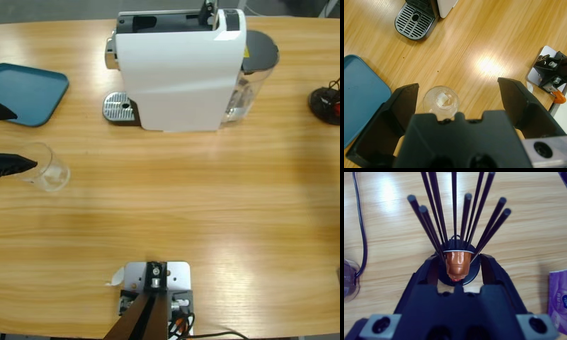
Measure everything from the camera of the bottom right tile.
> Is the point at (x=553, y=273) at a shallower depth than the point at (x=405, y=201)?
yes
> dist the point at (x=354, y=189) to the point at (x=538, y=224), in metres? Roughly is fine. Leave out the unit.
0.52
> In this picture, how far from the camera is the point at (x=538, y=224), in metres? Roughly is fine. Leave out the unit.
0.27
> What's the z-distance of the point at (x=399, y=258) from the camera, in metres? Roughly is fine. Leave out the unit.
0.24
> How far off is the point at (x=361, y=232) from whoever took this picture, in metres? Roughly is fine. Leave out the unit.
0.25
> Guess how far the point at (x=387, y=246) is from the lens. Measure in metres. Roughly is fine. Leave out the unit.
0.24
